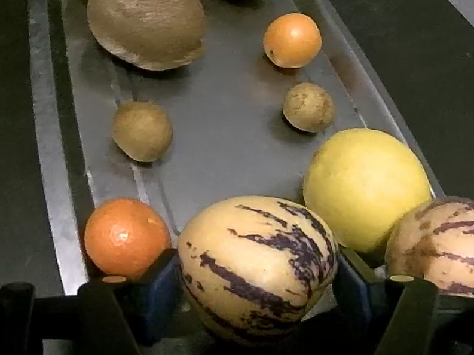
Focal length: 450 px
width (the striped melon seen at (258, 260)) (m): 0.046
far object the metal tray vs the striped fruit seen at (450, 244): metal tray
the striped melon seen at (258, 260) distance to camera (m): 0.126
